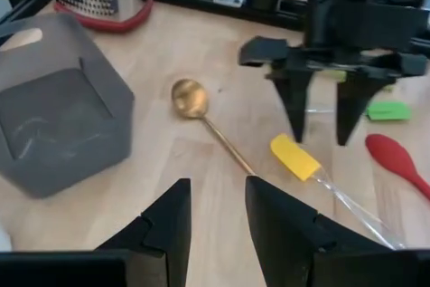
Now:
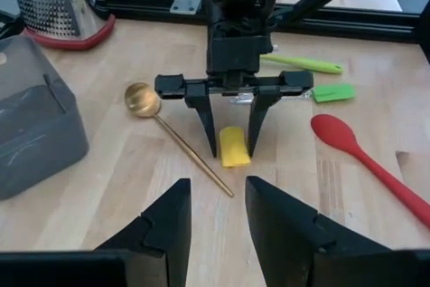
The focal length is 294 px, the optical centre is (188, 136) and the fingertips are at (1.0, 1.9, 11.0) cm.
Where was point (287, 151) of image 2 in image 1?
[343, 172]
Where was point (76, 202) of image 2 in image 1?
[120, 208]
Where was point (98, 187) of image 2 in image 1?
[143, 193]
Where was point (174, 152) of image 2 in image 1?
[225, 160]
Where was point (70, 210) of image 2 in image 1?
[115, 217]
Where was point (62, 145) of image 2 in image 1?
[111, 145]
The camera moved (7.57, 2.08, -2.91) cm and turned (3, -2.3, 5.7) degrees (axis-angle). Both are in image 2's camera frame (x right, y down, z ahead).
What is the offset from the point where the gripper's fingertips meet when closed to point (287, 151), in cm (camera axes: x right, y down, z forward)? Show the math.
Match in image 1: (343, 172)
Lens distortion: small
With the camera's turn undone = (343, 172) rotated by (-3, 2.3, -5.7) degrees = (363, 172)
Shift in x = 363 - 287 = 76 px
Pixels from centre = 363 - 188 = 175 px
Depth = (focal length * move right - pixels from centre * move ahead) / shift = (294 * 7.57 - 175 * (-2.91)) / 76 = (2225.58 - (-509.25)) / 76 = 2734.83 / 76 = 36.0 cm
Right of the camera = (x - centre x) * depth / focal length = (287 - 188) * 36.0 / 294 = 12.1 cm
Down from the camera = (y - centre y) * depth / focal length = (151 - 136) * 36.0 / 294 = 1.8 cm
Offset = (right, down, depth) - fingertips = (12.1, 1.8, 36.0) - (1.0, 1.9, 11.0) = (11.1, -0.1, 25.0) cm
Is that point where the fingertips would close? no
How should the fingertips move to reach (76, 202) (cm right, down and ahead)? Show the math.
Match in image 1: (120, 208)
Lens distortion: small
With the camera's turn undone = (120, 208) rotated by (-3, 2.3, -5.7) degrees = (140, 230)
Shift in x = 140 - 76 = 64 px
Pixels from centre = 140 - 188 = -48 px
Depth = (focal length * move right - pixels from centre * move ahead) / shift = (294 * 7.57 - (-48) * (-2.91)) / 64 = (2225.58 - 139.68) / 64 = 2085.9 / 64 = 32.6 cm
Right of the camera ≈ -12.6 cm
Down from the camera ≈ 7.4 cm
Offset = (right, down, depth) - fingertips = (-12.6, 7.4, 32.6) - (1.0, 1.9, 11.0) = (-13.6, 5.5, 21.6) cm
Is that point where the fingertips would close? no
